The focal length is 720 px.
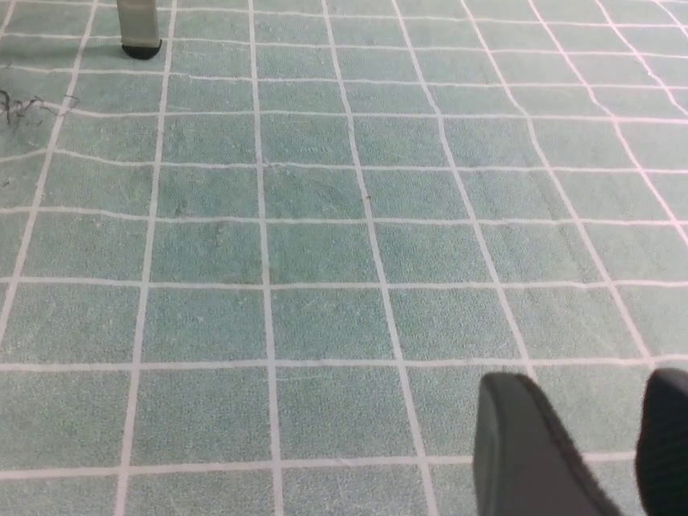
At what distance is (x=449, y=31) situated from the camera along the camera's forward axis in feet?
1.601

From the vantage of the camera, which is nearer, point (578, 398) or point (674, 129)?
point (578, 398)

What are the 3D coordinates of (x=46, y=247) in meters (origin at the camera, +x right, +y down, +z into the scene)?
(-0.129, -0.005, 0.309)

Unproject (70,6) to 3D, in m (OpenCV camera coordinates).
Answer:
(-0.184, -0.170, 0.481)

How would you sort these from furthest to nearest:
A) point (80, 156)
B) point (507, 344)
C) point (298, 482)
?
point (80, 156) → point (507, 344) → point (298, 482)

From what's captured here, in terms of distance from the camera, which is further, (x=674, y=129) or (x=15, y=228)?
(x=674, y=129)

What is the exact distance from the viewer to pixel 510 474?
80mm

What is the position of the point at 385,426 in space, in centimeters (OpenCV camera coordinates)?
(1.4, 5.9, 25.6)

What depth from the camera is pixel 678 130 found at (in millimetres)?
421

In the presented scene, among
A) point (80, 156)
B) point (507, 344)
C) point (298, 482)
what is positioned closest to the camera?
point (298, 482)

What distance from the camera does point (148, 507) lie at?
0.742 feet

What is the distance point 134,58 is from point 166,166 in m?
0.114

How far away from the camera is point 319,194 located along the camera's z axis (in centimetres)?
35.0

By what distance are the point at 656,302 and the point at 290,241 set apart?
0.158m

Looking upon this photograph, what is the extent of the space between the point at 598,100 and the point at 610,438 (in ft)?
0.793

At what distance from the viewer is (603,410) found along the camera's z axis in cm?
27.1

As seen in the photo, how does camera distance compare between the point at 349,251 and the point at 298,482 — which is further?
the point at 349,251

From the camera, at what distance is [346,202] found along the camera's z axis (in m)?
0.347

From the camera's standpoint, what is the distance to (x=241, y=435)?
24.8 centimetres

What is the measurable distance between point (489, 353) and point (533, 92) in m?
0.211

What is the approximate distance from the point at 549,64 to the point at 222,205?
0.801 feet

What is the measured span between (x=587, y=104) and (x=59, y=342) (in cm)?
32.2

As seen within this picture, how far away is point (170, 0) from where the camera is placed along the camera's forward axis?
1.625ft
